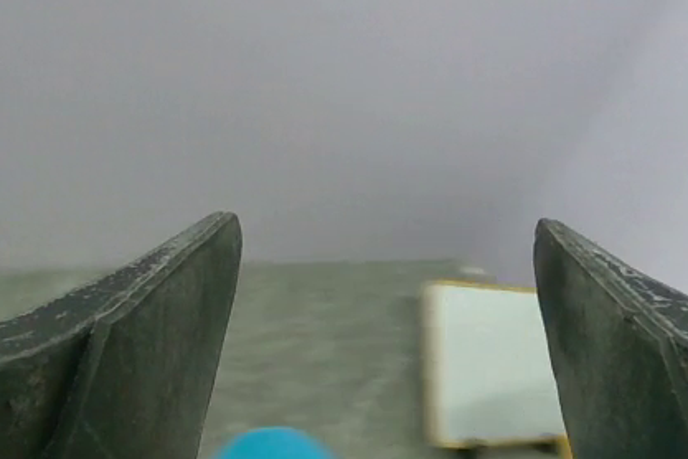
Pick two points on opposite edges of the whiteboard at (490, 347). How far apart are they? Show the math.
Real size ≈ 21.0 cm
Edges: (488, 284), (495, 444)
Size in pixels = sqrt((495 - 488)^2 + (444 - 284)^2) = 160 px
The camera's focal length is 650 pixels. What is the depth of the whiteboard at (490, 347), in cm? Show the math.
Distance from the camera = focal length * real size / size in pixels = 650 * 21.0 / 160 = 85.3 cm
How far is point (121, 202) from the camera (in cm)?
79.0
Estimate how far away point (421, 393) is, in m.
0.893
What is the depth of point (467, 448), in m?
0.837
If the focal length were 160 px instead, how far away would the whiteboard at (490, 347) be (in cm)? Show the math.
Distance from the camera = focal length * real size / size in pixels = 160 * 21.0 / 160 = 21.0 cm
